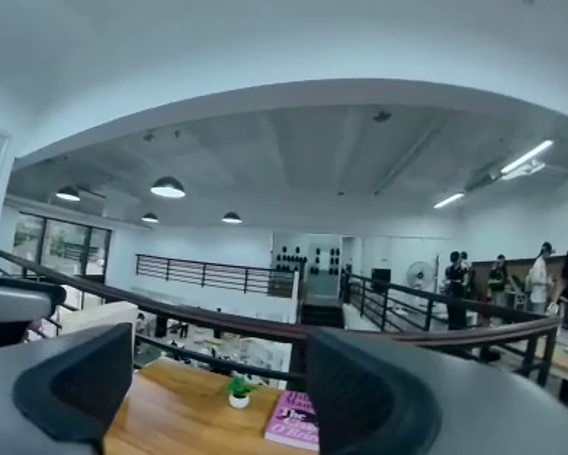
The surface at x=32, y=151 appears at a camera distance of 4.0 ft.
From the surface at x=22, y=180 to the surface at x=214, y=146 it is 15.1 ft.
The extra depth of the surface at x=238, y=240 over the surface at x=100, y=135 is 19.1 ft.
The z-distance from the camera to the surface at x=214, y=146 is 13.5 ft.
